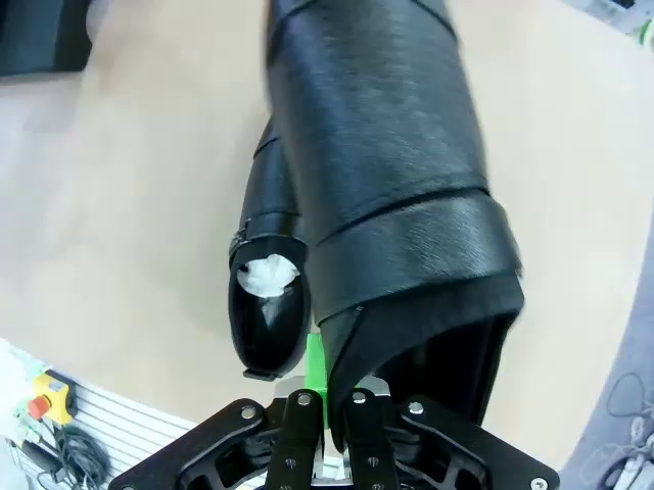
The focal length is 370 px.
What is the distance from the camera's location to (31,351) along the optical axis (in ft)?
1.333

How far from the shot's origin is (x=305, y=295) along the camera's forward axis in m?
0.286

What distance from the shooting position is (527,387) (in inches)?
14.64

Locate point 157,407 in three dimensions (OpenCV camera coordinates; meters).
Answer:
(-0.211, 0.194, 0.401)

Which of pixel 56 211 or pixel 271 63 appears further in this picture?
pixel 56 211

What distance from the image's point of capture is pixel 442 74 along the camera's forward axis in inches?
4.31

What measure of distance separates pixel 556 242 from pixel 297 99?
0.347m

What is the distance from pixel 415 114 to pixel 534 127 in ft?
1.036

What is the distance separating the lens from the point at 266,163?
0.302 metres

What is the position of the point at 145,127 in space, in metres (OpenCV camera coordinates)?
(-0.197, -0.136, 0.354)

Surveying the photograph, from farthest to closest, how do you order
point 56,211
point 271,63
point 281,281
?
point 56,211, point 281,281, point 271,63

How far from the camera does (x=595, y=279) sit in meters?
0.352

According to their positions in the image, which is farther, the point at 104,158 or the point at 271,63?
the point at 104,158

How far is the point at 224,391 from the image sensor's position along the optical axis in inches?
15.43

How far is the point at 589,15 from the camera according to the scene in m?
0.310

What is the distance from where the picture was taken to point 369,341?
0.098m

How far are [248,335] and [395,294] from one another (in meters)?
0.217

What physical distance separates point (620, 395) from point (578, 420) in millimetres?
1425

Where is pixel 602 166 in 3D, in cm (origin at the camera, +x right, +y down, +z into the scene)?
(31.6, -9.8, 33.6)

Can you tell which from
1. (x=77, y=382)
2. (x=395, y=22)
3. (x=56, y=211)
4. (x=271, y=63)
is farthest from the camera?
(x=77, y=382)

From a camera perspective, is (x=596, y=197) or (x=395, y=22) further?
(x=596, y=197)

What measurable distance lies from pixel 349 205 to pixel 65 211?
1.393 feet

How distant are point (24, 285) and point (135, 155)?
26.3cm
